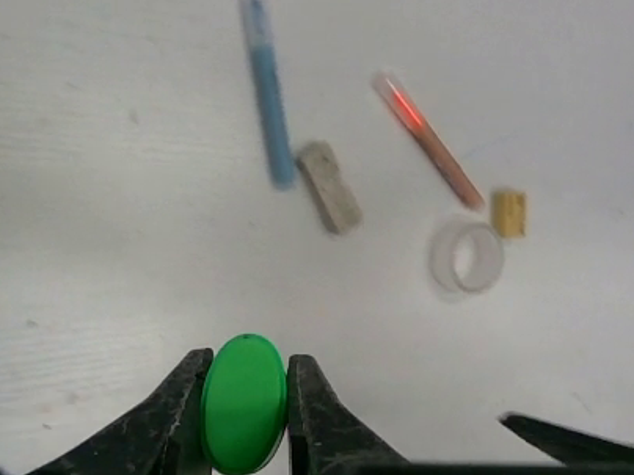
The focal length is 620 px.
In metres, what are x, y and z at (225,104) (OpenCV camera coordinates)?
(-0.052, -0.074, 0.349)

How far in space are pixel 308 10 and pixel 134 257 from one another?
177 mm

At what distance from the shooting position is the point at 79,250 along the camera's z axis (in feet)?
1.02

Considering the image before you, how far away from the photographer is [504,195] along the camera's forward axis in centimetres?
45.5

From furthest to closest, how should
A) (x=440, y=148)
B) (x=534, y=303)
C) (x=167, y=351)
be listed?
(x=534, y=303) > (x=440, y=148) > (x=167, y=351)

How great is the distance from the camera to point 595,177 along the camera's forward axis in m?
0.52

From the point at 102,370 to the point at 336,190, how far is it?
17.1cm

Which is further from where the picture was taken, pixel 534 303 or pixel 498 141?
pixel 534 303

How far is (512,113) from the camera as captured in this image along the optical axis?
0.47m

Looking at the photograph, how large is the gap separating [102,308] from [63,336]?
25mm

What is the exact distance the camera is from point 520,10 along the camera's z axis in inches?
18.21

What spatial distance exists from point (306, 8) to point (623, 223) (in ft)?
1.12

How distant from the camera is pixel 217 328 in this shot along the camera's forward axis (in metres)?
0.35

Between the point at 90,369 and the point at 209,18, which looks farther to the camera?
the point at 209,18

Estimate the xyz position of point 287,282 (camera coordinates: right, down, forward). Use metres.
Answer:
(-0.018, 0.028, 0.377)

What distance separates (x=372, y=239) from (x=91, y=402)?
0.659ft

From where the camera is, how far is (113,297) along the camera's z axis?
1.055 feet

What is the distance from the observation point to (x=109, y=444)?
8.4 cm

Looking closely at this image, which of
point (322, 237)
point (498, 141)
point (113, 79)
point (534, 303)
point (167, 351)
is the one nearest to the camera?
point (113, 79)

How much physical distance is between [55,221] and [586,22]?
419mm

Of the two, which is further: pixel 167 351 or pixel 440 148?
pixel 440 148

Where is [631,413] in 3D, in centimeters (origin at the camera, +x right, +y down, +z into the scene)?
(29.1, 16.3, 57.4)

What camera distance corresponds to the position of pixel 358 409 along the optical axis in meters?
0.41
